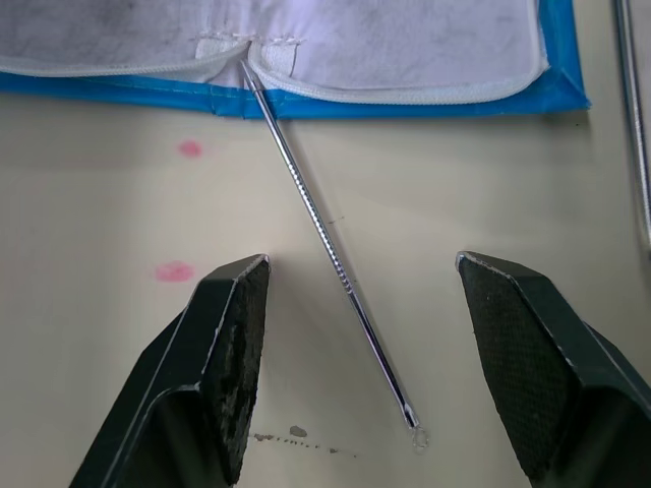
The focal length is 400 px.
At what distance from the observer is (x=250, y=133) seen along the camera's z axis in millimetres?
112

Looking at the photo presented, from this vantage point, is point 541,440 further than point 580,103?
No

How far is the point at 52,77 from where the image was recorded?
0.355 ft

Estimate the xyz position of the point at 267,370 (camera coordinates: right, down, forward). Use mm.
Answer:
(-15, 33, 101)

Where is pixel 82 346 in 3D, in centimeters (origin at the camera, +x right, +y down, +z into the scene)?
(-6.2, 2.7, 10.1)

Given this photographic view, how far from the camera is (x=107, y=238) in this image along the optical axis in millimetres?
107

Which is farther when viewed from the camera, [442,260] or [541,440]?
[442,260]

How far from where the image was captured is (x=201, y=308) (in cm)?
6.9

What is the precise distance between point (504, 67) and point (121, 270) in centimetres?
12.2

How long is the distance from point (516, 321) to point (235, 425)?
0.176 ft

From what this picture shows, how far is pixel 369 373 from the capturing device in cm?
10.2

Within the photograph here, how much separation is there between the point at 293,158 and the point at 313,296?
0.039 m

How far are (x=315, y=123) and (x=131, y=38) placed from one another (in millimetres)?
59

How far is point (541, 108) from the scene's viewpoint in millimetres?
109

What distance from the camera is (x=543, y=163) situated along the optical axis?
0.364 ft

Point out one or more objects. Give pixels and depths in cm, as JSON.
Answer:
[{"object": "thin metal probe", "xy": [326, 244], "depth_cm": 10.8}]

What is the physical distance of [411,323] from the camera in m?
0.104

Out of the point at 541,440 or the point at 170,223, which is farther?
the point at 170,223
